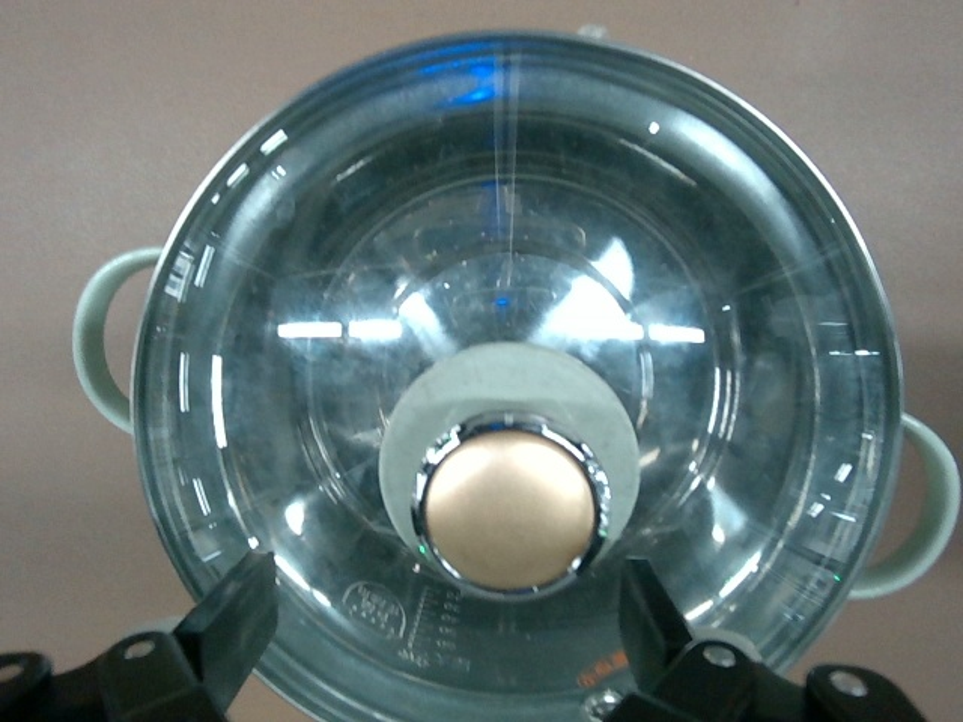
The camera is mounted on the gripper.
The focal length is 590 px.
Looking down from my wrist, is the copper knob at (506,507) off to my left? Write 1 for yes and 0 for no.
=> 0
